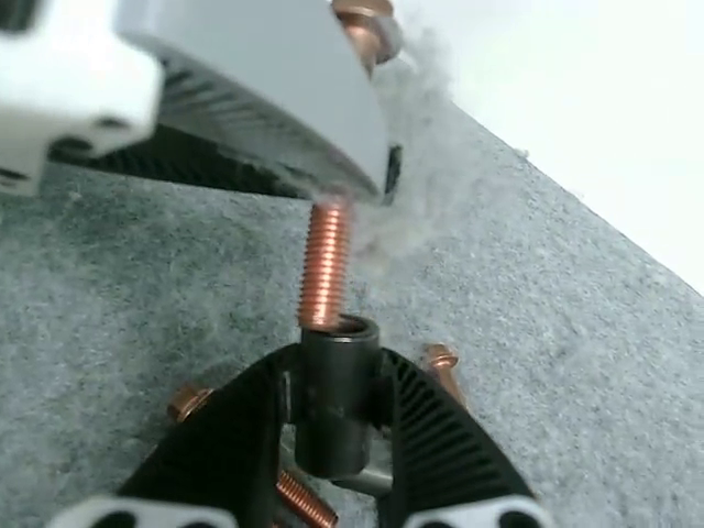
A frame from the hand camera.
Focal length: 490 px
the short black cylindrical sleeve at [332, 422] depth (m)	0.113
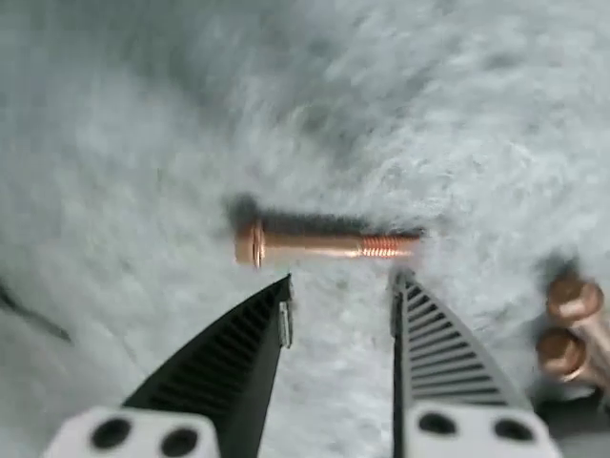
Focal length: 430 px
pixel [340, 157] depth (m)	0.165
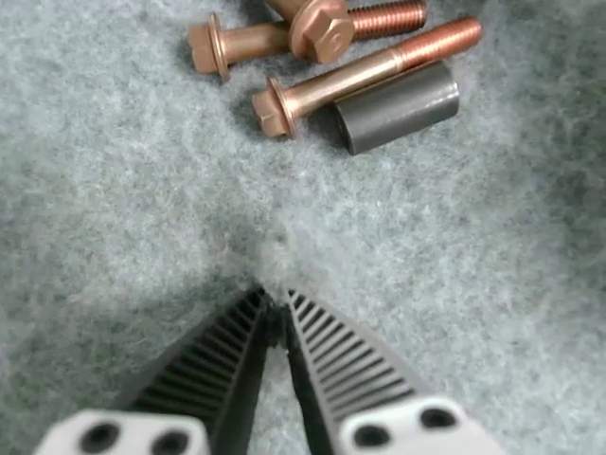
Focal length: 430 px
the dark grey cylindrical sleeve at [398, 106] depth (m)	0.126
